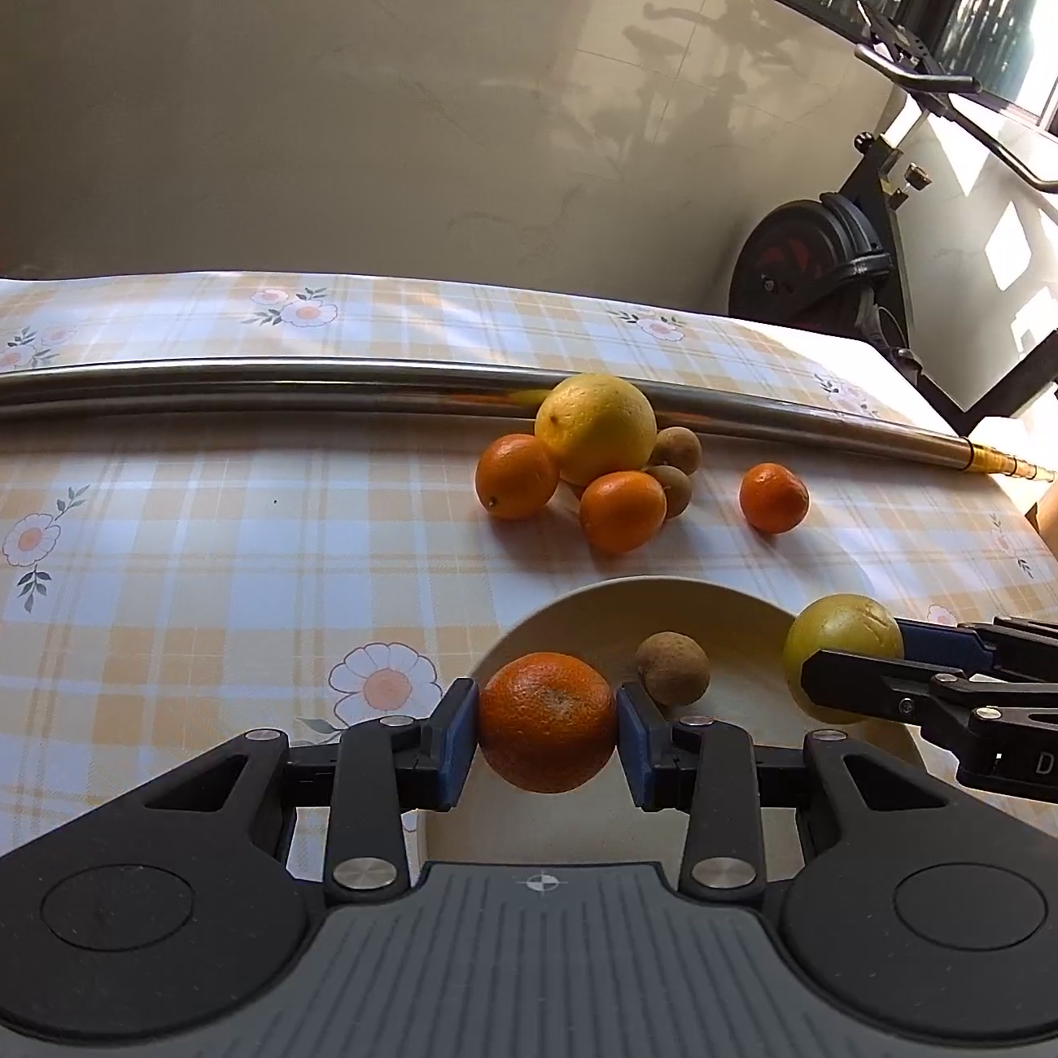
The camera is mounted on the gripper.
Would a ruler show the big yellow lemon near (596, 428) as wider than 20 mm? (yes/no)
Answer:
yes
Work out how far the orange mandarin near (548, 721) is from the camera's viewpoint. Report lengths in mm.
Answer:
Its depth is about 130 mm.
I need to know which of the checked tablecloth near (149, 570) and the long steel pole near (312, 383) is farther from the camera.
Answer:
the long steel pole
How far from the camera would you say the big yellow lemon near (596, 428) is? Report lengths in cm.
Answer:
Maybe 26.7 cm.
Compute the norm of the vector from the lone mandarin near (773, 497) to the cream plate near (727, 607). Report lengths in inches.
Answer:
About 3.6 in, straight-line.
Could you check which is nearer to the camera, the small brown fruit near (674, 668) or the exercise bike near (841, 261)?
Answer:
The small brown fruit is nearer the lens.
